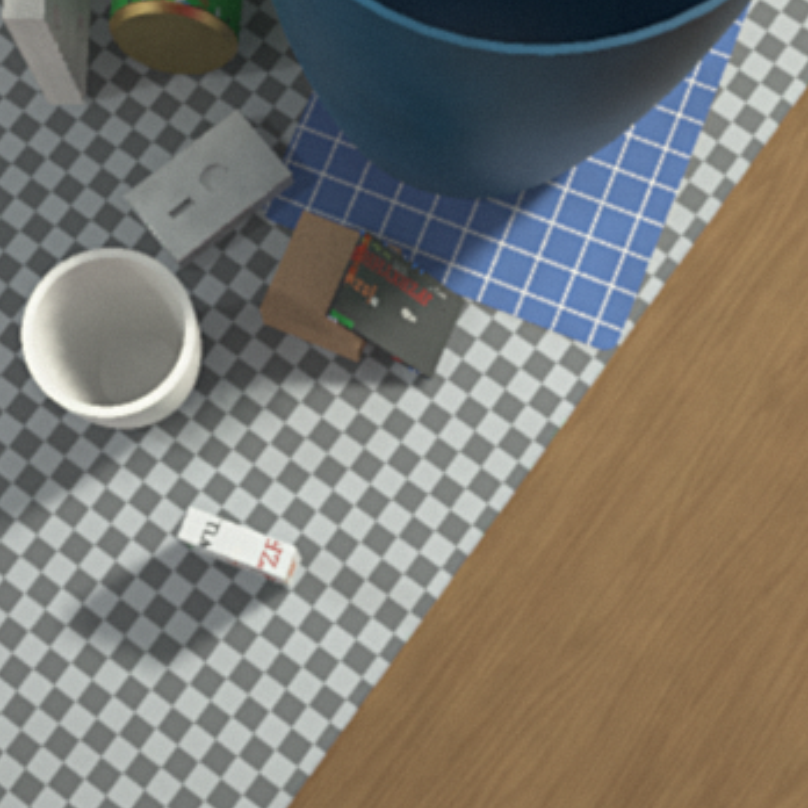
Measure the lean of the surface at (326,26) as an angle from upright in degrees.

3

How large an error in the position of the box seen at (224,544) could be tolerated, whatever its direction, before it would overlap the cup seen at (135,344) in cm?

5.3

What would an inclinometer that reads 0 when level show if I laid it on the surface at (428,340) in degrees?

36

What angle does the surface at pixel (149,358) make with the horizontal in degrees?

0

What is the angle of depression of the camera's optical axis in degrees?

77

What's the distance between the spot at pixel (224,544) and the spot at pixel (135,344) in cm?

15.7

